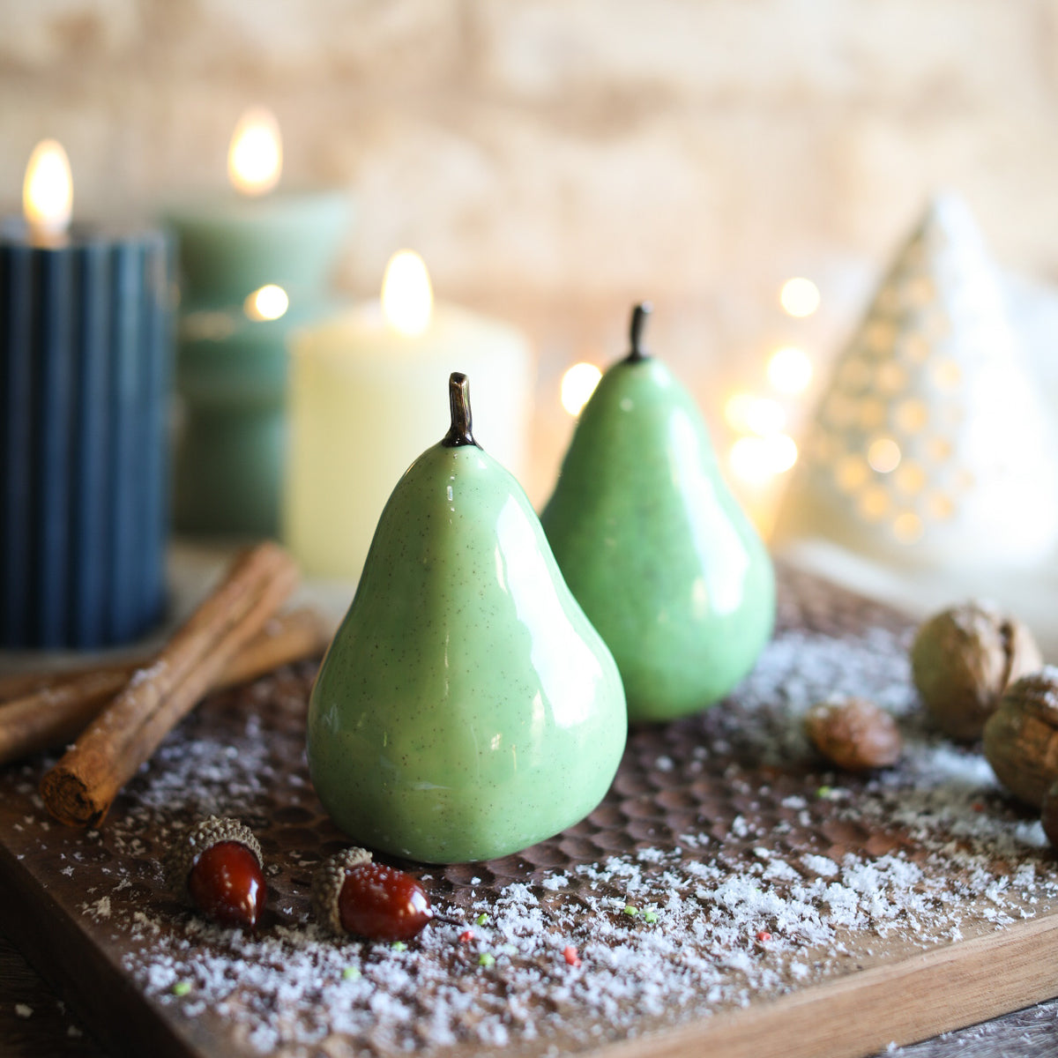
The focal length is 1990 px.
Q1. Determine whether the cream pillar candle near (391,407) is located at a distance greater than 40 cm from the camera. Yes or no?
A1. yes

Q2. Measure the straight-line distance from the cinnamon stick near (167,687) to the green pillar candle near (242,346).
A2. 20.2 cm

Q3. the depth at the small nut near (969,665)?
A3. 56.8 cm

